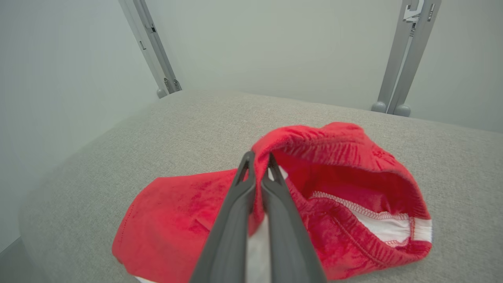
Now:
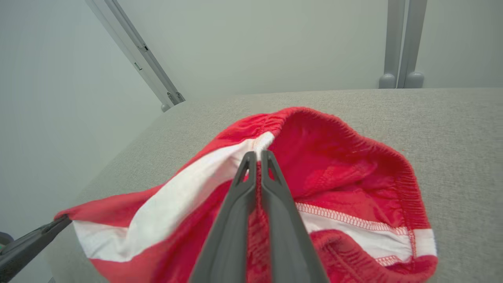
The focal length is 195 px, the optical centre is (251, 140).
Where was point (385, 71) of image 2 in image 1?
[378, 99]
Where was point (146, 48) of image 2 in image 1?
[153, 29]
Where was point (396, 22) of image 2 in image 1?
[396, 58]
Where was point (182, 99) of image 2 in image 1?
[179, 87]
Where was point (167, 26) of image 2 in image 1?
[182, 13]
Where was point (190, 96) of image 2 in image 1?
[189, 84]
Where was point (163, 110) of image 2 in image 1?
[159, 95]
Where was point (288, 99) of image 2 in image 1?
[296, 105]
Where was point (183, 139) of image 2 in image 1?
[190, 123]
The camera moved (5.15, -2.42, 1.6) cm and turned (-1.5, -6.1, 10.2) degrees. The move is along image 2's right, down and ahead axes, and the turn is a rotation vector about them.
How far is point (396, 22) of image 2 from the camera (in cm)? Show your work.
Match in image 1: (396, 58)
Lens distortion: too large to triangulate
Depth by eye ≈ 44.8 cm
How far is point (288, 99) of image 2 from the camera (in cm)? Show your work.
Match in image 1: (296, 105)
Lens distortion: small
Corrected for the turn = (296, 105) rotated by (1.5, 6.1, -10.2) degrees = (311, 89)
Parallax in x = 311 − 288 = 23 px
Pixels from centre = 311 − 251 = 60 px
Depth = (focal length × move right − pixels from centre × move ahead) / parallax = (195 × 5.15 − 60 × 1.6) / 23 = (1004.25 − 96) / 23 = 908.25 / 23 = 39.5 cm
